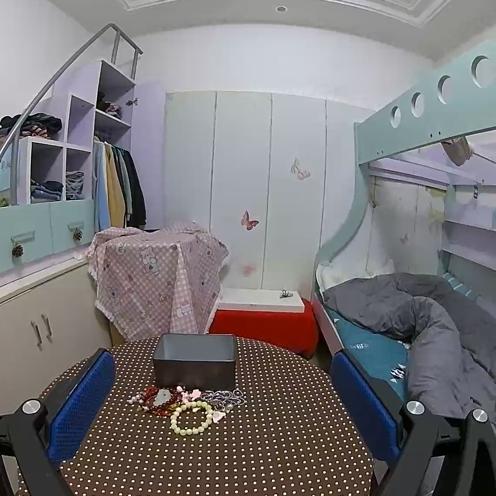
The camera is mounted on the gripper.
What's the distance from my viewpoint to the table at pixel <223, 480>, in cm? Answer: 26.1
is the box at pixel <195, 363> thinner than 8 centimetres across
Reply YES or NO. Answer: NO
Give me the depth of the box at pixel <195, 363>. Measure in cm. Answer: 42.5
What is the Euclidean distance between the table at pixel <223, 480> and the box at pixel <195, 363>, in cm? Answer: 20.2
